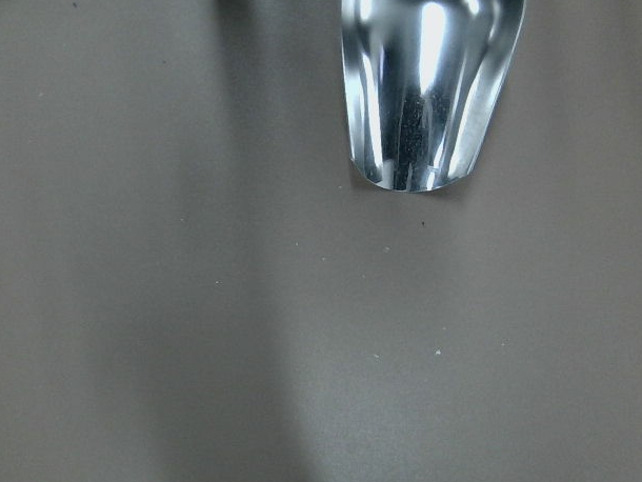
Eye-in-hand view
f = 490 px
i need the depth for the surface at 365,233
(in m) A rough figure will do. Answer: Approximately 0.30 m.
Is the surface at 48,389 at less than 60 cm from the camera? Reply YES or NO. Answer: YES
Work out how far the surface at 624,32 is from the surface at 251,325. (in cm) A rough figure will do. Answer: The distance is about 29 cm.
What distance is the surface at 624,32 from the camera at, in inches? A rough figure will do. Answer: 12 in or so.
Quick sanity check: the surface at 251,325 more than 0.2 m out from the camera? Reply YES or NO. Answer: YES
